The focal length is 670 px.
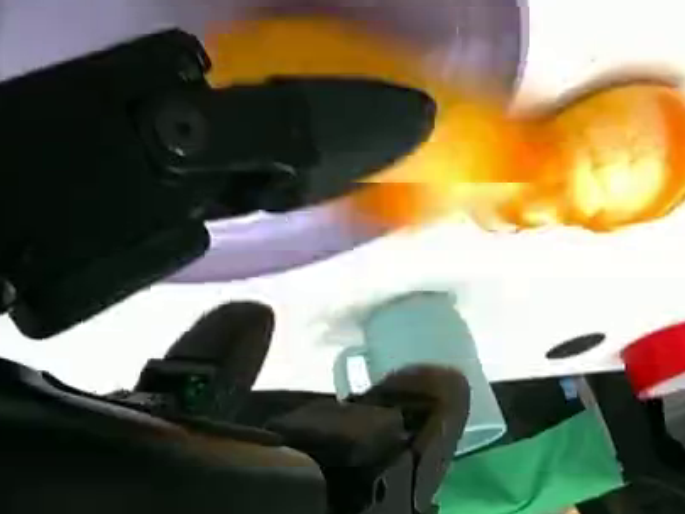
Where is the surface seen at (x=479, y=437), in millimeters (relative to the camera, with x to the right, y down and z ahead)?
(90, 118, 428)

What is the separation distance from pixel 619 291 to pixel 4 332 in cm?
42.7

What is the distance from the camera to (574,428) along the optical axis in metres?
1.018

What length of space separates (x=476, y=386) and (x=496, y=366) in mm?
226

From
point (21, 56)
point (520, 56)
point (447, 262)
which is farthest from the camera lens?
point (447, 262)

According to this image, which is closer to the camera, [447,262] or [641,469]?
[447,262]

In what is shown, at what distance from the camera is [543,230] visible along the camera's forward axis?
39.4cm

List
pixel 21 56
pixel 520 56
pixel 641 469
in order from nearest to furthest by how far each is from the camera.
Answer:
pixel 21 56, pixel 520 56, pixel 641 469

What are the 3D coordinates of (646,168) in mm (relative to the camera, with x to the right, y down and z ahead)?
(126, -37, 277)

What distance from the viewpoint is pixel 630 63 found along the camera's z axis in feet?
0.911

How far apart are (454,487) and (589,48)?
803 mm

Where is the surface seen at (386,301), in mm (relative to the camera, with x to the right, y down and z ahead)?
(29, 30, 434)

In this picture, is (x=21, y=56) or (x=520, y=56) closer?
(x=21, y=56)

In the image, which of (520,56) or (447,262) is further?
(447,262)

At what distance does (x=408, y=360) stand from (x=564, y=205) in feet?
0.511

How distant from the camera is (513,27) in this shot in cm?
22.7

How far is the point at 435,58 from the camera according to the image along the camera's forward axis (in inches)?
9.36

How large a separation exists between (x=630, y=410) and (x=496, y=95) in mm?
1228

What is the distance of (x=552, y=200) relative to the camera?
0.954ft

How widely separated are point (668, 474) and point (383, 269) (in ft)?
3.753

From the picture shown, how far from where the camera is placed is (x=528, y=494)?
0.965 m

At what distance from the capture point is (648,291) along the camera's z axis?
525mm

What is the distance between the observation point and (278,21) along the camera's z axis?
207 mm
